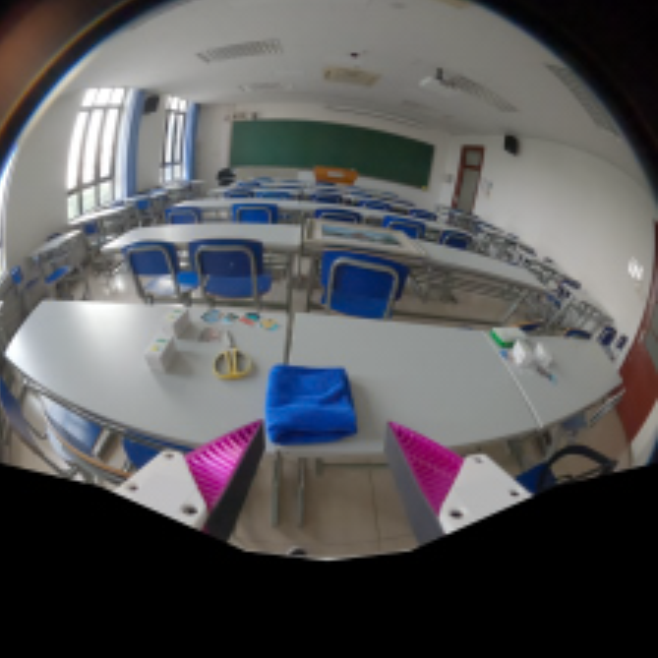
point 435,473 camera distance = 0.09m.
point 160,379 camera distance = 0.44m.
point 299,535 camera distance = 0.79m.
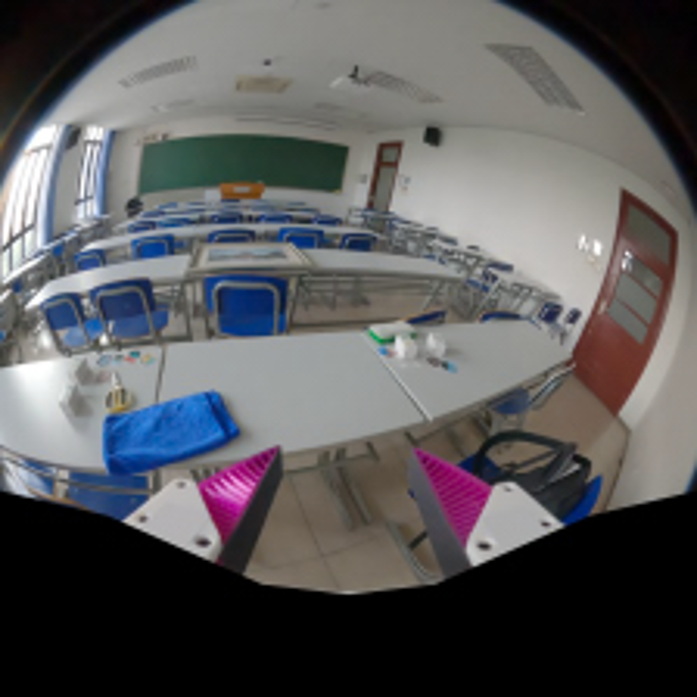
point 272,206 camera distance = 3.63m.
point 496,266 camera distance = 3.27m.
point 147,353 camera distance = 0.60m.
